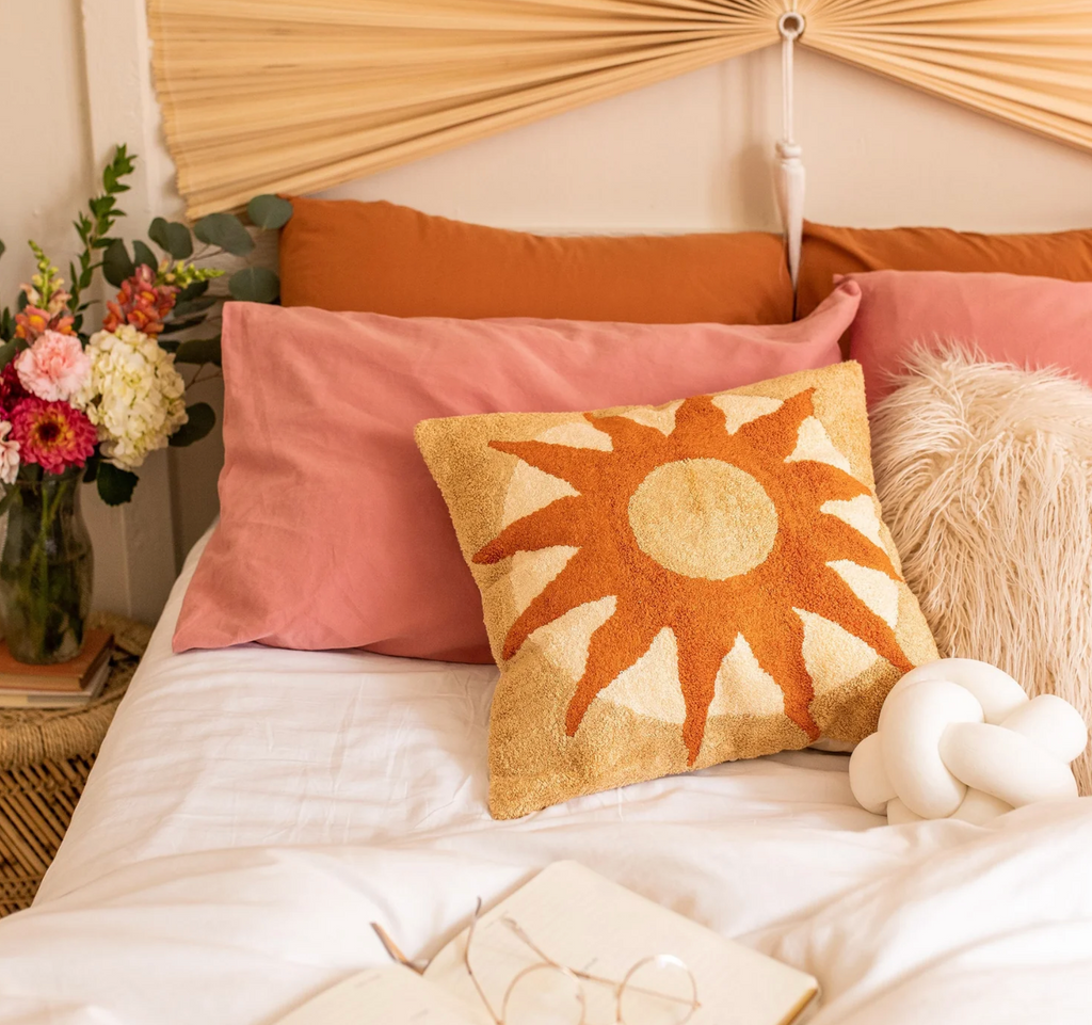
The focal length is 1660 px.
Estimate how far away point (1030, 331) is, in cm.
179.5
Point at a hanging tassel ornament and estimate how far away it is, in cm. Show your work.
Position in the image: (790, 148)
Opposite edges: (786, 11), (792, 286)
Apparent size = √((792 − 786)² + (286 − 11)²) = 275 px
True size ≈ 34.1 cm
Distance from the camera = focal length × true size ÷ apparent size = 1660 × 34.1 ÷ 275 = 205.8 cm
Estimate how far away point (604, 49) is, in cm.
204.9
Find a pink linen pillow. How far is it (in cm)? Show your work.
Position in the image: (370, 480)
Opposite edges: (190, 583), (851, 283)
Apparent size = √((851 − 190)² + (583 − 283)²) = 726 px
True size ≈ 75.7 cm
Distance from the camera = focal length × true size ÷ apparent size = 1660 × 75.7 ÷ 726 = 173.1 cm
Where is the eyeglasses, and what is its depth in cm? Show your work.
Position in the image: (567, 992)
Opposite edges: (391, 956), (699, 1002)
Apparent size = √((699 − 391)² + (1002 − 956)²) = 311 px
True size ≈ 22.5 cm
Distance from the camera = focal length × true size ÷ apparent size = 1660 × 22.5 ÷ 311 = 120.1 cm
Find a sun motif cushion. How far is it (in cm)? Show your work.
Position in the image: (678, 581)
Opposite edges: (486, 612), (893, 546)
Apparent size = √((893 − 486)² + (612 − 546)²) = 412 px
True size ≈ 38.0 cm
Distance from the camera = focal length × true size ÷ apparent size = 1660 × 38.0 ÷ 412 = 153.1 cm
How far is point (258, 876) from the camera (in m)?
1.244
